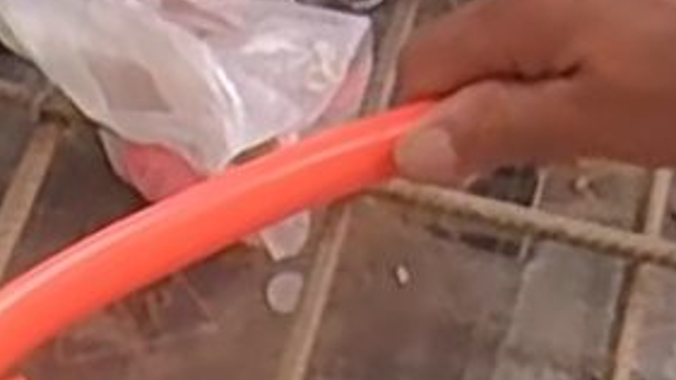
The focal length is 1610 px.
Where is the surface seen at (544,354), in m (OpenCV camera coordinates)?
(0.101, 0.081, 0.798)

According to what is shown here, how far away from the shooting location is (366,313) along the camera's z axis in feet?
2.642

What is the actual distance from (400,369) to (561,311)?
0.086 meters

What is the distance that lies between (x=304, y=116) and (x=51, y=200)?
0.484 ft

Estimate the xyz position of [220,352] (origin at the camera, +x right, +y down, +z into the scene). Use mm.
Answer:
(-58, 80, 789)

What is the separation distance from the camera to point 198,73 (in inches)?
28.30

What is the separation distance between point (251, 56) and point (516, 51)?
1.019 ft

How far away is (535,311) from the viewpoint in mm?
808

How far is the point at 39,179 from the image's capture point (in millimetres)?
782

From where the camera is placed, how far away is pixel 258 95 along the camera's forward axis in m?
0.744

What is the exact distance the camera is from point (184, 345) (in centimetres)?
79.1

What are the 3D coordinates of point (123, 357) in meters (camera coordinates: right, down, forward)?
(-0.105, 0.082, 0.787)

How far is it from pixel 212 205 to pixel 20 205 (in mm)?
312

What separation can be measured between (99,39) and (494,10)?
344 mm

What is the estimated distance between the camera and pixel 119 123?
741 mm

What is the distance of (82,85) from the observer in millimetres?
765

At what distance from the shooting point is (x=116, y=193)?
82.8cm

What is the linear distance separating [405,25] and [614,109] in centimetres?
39.6
